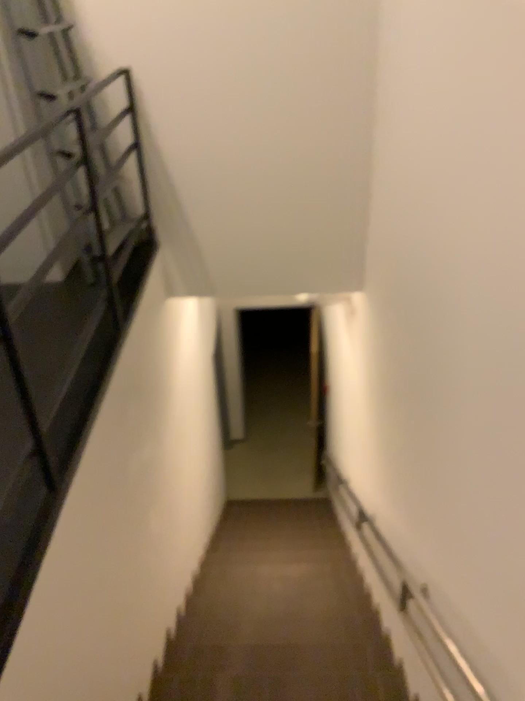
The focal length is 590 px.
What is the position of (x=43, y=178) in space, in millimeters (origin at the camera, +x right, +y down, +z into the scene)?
(-934, -707, 2543)

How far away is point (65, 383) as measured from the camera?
6.98 ft

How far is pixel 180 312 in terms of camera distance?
4.30 metres

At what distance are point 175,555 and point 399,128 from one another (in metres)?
2.65

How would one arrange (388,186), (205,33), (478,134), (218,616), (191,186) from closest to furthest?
(478,134), (388,186), (205,33), (191,186), (218,616)

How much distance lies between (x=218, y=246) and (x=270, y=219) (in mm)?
341

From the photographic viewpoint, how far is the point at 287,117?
3053mm

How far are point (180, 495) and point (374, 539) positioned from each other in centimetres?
136

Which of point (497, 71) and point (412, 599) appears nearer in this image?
point (497, 71)

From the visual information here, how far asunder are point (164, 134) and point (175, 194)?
1.06ft

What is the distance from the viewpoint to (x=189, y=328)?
15.4ft

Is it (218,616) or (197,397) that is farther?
(197,397)

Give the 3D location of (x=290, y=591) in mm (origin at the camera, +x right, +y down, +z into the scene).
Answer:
(185, 1610, 3844)

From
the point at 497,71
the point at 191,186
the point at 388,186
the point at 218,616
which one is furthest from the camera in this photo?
the point at 218,616

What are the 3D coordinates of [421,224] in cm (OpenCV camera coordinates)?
(54, -40, 202)

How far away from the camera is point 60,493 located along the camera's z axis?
1807 mm

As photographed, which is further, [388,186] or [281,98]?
[281,98]

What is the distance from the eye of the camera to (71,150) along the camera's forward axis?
2.44 meters

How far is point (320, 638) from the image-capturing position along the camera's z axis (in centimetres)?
315

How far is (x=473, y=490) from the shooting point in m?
1.58

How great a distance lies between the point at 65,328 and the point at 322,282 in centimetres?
159

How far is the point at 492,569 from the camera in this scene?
57.2 inches

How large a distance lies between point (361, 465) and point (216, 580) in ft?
4.38
